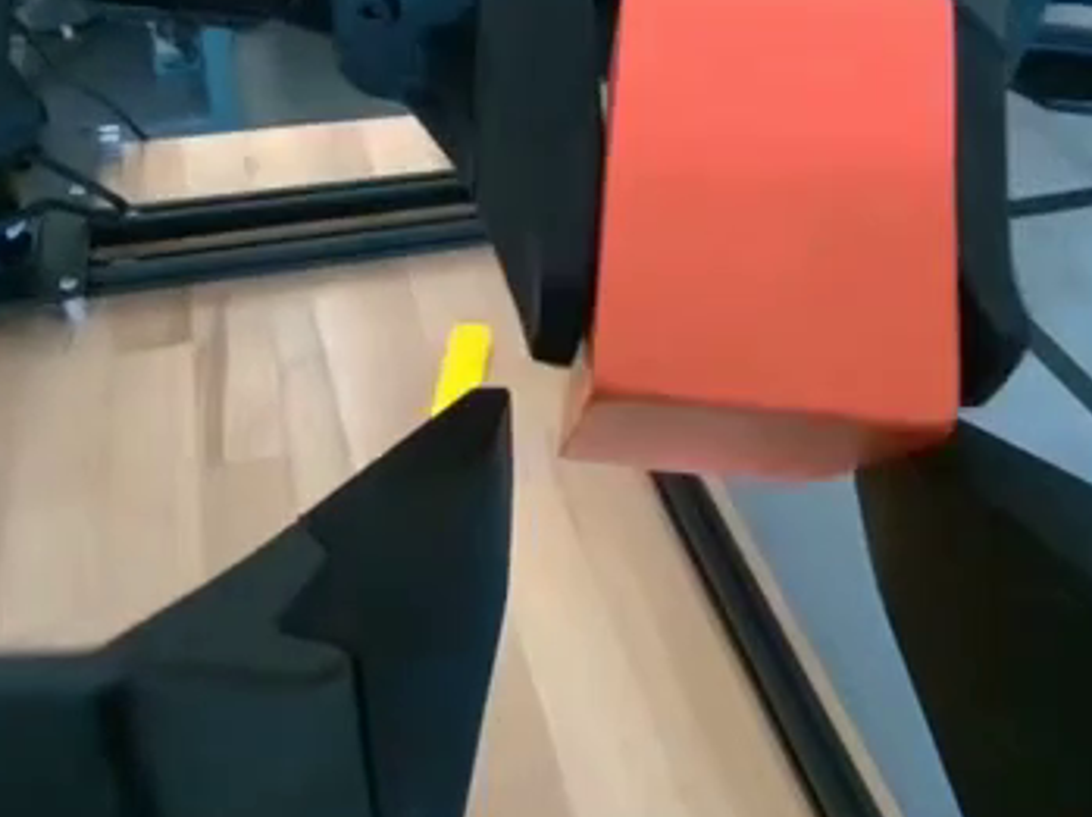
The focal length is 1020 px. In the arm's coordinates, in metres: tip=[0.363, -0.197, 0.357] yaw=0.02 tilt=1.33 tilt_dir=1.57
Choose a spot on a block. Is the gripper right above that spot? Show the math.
Block: pixel (771, 205)
Where the gripper would land: (707, 439)
Offset right in the picture ≈ 0.001 m
Offset up in the picture ≈ -0.003 m
Picture right, in the arm's axes = (cos(yaw), sin(yaw)) = (cos(0.02), sin(0.02)) = (1.000, 0.020)
Picture up, in the arm's axes = (-sin(yaw), cos(yaw)) = (-0.020, 1.000)
Move = offset right × picture right + offset up × picture up = 0.001 × (1.000, 0.020) + (-0.003) × (-0.020, 1.000) = (0.001, -0.003) m
Target = tip + move = (0.363, -0.197) + (0.001, -0.003) = (0.364, -0.200) m
Length of the move = √(0.001² + (-0.003)²) = 0.003 m
Lined up (within 0.02 m)? 0.003 < 0.02, so yes
